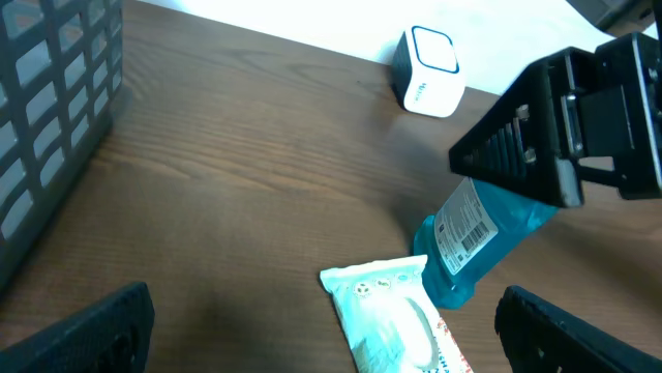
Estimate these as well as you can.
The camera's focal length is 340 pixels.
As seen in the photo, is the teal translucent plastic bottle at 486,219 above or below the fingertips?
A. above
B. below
A.
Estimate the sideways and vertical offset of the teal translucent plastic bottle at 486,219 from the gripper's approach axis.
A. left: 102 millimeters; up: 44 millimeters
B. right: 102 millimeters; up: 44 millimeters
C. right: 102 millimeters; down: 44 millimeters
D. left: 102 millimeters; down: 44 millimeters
C.
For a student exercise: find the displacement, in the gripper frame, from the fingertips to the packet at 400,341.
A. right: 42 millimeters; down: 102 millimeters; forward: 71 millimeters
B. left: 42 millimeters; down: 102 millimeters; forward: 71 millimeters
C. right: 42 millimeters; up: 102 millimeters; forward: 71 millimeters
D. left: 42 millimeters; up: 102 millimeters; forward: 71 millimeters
A.
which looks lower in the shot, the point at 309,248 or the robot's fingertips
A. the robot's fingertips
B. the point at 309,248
A.
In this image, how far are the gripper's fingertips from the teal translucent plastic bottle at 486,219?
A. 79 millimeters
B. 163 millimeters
B.
